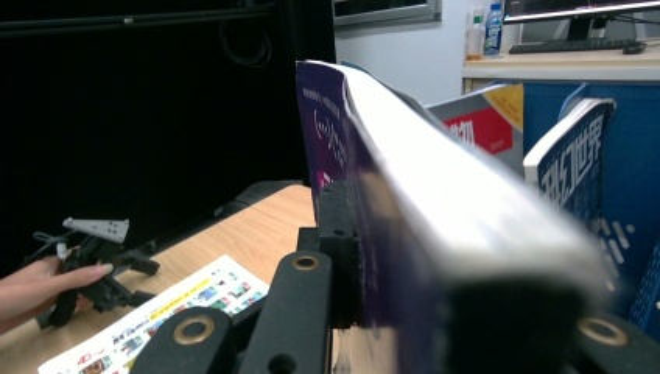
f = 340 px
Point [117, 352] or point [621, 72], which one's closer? Point [117, 352]
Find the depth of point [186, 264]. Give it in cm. 58.4 cm
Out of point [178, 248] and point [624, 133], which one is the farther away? Point [178, 248]
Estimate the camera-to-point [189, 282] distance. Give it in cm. 50.3 cm
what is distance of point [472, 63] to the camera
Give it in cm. 141.6 cm
